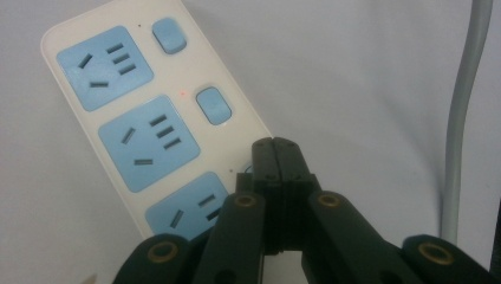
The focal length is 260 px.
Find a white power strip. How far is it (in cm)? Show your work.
Position in the image: (173, 126)
Opposite edges: (94, 149), (228, 72)
Span in the image = √((228 − 94)² + (149 − 72)²) = 155 px
Actual span ≈ 6.8 cm
Depth = focal length × actual span / span in the image = 260 × 6.8 / 155 = 11.4 cm
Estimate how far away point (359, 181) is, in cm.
14.9
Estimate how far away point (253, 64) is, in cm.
15.8
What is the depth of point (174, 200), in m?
0.108
